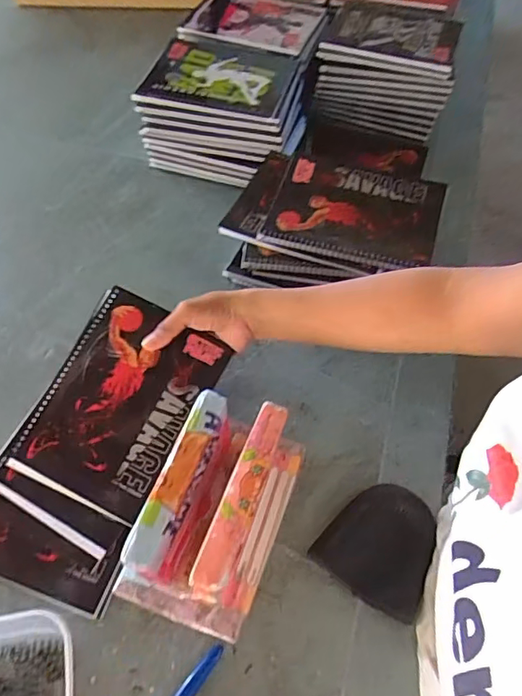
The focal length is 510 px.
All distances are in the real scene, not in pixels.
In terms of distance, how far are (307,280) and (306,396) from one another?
5.24 inches

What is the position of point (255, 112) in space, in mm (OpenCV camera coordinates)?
(-7, -316, 691)

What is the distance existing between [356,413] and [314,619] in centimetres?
21.2

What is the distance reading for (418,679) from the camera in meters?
0.428

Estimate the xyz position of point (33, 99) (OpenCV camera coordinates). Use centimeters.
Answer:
(-50.6, -55.2, 114.3)

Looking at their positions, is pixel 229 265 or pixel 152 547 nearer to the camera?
pixel 152 547

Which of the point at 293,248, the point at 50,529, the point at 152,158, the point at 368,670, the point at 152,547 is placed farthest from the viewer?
the point at 152,158

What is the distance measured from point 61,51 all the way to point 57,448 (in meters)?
1.030

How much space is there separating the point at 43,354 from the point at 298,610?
1.289ft

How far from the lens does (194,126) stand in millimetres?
705

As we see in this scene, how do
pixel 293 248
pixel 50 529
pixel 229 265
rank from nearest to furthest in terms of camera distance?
pixel 50 529 → pixel 293 248 → pixel 229 265

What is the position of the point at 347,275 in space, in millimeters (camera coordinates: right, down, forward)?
(99, -83, 590)

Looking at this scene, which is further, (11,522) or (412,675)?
(11,522)

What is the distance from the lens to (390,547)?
464 millimetres

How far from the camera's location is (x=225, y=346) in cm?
53.4

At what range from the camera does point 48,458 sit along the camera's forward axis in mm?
488

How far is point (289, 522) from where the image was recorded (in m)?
0.497

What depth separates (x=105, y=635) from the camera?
443 mm

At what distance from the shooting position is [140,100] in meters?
0.698

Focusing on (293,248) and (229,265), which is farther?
(229,265)

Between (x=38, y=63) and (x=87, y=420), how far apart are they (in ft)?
3.258

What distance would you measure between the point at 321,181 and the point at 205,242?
0.571 feet

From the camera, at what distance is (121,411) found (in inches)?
19.76
